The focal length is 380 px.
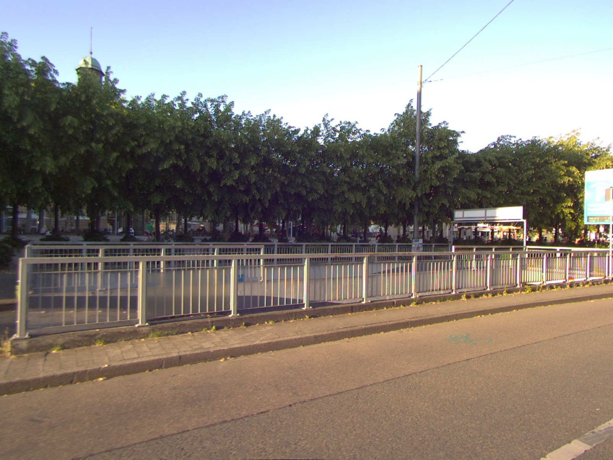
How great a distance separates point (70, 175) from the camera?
14.1 m

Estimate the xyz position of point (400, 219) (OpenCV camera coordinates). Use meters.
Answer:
(6.36, -0.66, 25.85)

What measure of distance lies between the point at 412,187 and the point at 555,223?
1141cm

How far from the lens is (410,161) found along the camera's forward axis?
22426mm

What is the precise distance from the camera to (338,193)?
2053cm

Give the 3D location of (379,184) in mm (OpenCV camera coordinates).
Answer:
(3908, -2354, 20517)

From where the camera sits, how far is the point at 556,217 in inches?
993

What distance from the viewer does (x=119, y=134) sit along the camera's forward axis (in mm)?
15062

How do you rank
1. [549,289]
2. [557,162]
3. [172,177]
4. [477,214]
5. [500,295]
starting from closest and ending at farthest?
[500,295] → [549,289] → [172,177] → [477,214] → [557,162]

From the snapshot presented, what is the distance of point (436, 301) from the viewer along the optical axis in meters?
8.11

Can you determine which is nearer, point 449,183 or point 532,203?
point 449,183

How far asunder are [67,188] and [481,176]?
21.9 meters

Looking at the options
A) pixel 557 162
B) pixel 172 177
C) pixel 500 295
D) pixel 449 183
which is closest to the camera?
pixel 500 295

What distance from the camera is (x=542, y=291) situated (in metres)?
10.2

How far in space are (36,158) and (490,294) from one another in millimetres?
14234

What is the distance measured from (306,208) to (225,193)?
200 inches

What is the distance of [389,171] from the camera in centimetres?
2100

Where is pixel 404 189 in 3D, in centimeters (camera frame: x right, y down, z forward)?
(526, -208, 2056)

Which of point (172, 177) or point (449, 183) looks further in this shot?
point (449, 183)

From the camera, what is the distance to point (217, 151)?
58.5 ft

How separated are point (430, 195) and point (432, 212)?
37.1 inches

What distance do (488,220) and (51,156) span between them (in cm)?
2285

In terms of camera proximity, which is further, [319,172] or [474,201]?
[474,201]
